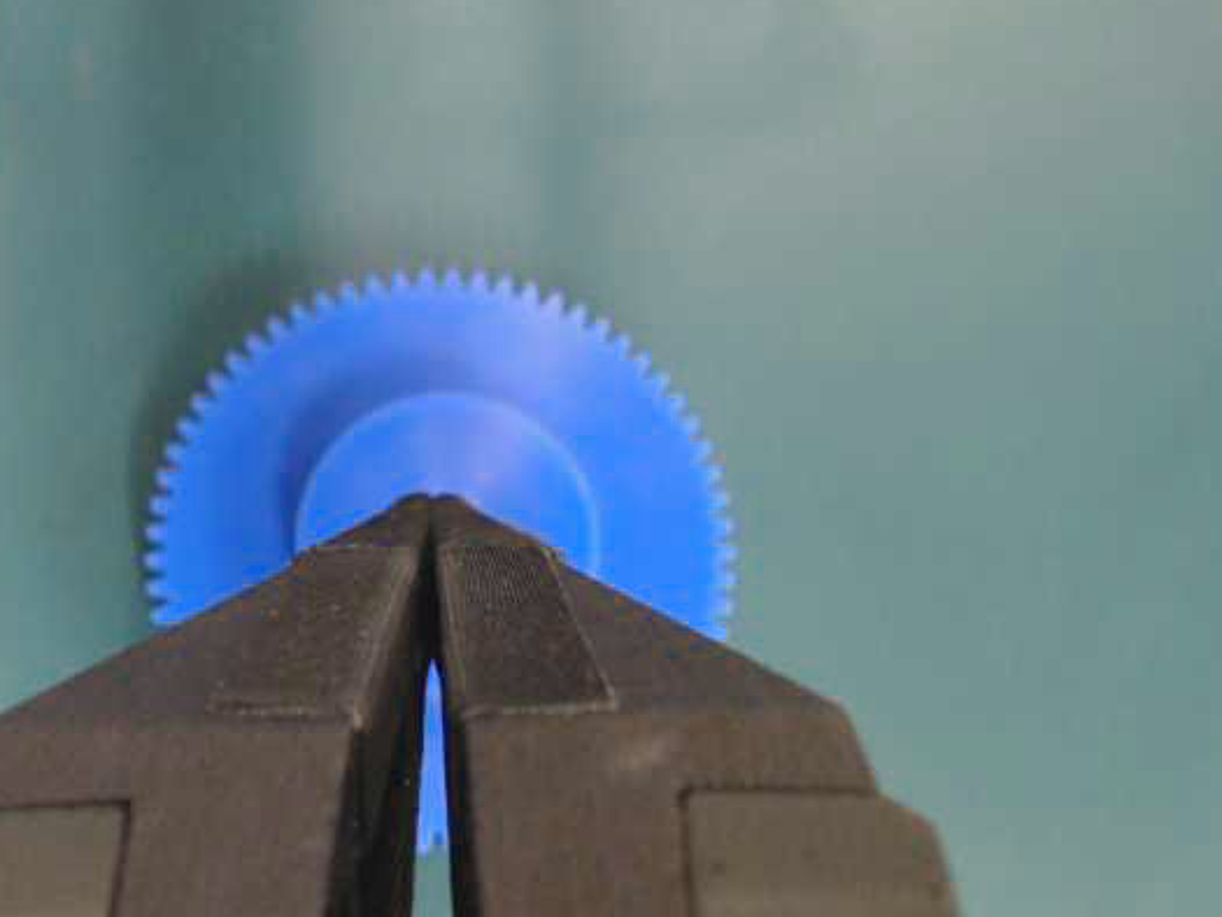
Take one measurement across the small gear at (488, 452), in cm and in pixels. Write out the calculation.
Real size ≈ 10.0 cm
Endpoints: (169, 444), (711, 458)
Size in the image = √((711 − 169)² + (458 − 444)²) = 542 px
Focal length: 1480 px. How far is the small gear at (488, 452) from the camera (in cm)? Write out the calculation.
Distance from the camera = focal length × real size ÷ size in the image = 1480 × 10.0 ÷ 542 = 27.3 cm
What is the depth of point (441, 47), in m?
0.295
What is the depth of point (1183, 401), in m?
0.295
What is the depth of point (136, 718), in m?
0.097
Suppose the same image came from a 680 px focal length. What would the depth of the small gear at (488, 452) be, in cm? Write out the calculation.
Distance from the camera = focal length × real size ÷ size in the image = 680 × 10.0 ÷ 542 = 12.5 cm
